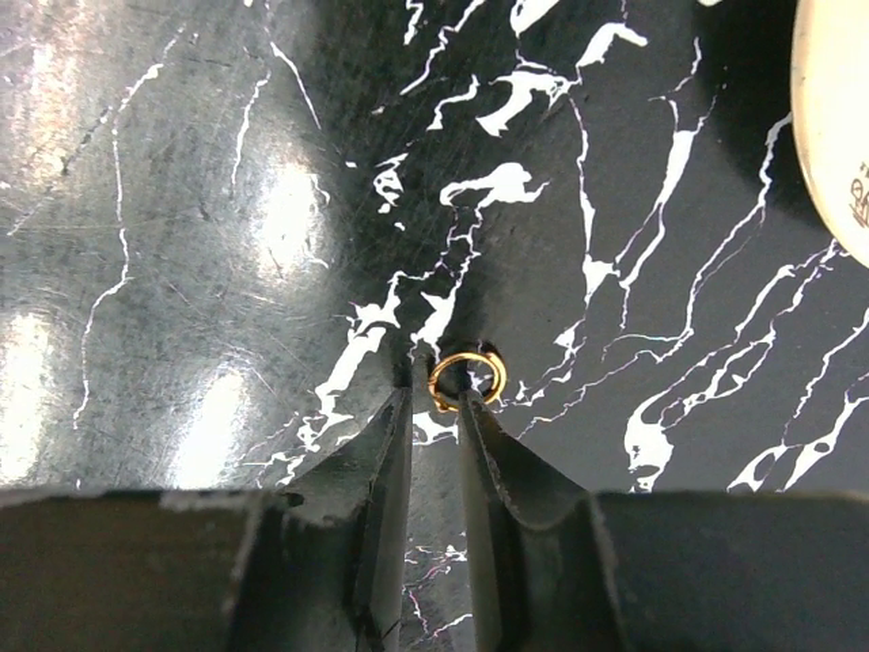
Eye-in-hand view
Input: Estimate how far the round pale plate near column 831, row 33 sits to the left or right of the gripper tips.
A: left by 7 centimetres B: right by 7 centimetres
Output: B
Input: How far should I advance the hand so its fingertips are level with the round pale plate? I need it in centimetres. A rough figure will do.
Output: 2 centimetres
